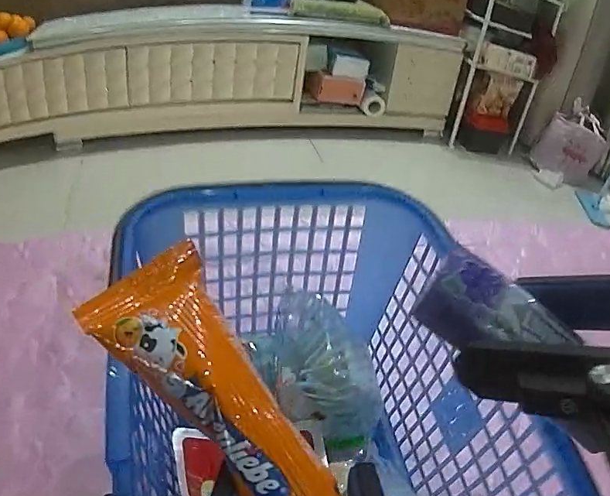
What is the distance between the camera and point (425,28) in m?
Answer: 1.54 m
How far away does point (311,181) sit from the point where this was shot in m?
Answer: 0.28 m
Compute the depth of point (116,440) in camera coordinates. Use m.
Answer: 0.14 m
